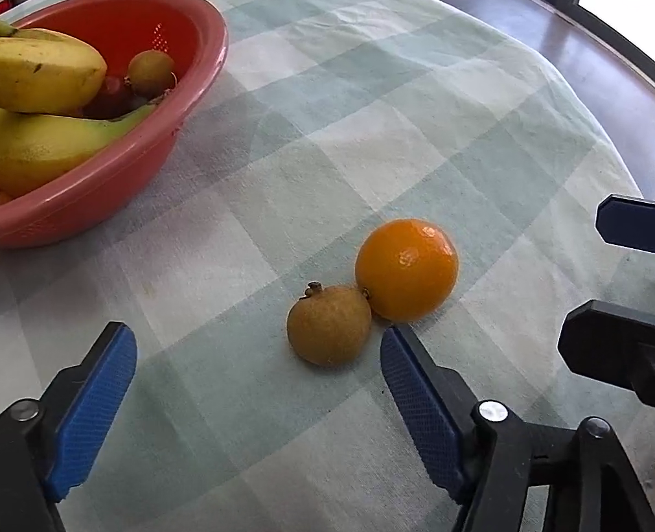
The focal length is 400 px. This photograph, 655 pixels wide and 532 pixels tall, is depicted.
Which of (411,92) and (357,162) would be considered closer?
(357,162)

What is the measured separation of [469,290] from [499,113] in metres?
0.125

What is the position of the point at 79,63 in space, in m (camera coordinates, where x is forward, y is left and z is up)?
(0.115, 0.091, 0.075)

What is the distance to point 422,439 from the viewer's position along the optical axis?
91 millimetres

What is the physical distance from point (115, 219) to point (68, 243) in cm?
2.5

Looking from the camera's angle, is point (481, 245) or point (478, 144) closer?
point (481, 245)

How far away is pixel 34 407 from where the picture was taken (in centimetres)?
6.3

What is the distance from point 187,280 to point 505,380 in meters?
0.133

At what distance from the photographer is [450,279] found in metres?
0.138

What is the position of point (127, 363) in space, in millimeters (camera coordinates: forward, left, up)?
(101, 55, -29)

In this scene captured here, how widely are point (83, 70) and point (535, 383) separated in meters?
0.216

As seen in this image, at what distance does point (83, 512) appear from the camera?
0.339 ft

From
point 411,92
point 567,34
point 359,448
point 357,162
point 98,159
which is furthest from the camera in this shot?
point 567,34

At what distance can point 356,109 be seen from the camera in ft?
0.682

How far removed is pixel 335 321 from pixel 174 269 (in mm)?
72

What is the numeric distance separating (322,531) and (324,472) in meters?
0.022

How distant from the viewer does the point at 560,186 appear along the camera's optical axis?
0.197 metres

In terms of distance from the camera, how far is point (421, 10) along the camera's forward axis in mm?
286

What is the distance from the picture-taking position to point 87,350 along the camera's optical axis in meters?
0.133

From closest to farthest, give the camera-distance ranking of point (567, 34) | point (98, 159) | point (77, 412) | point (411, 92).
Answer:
1. point (77, 412)
2. point (98, 159)
3. point (411, 92)
4. point (567, 34)

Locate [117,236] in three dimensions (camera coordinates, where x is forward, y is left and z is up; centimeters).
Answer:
(15.7, 9.1, 1.2)

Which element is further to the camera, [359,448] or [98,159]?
[359,448]

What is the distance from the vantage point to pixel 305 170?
0.184m
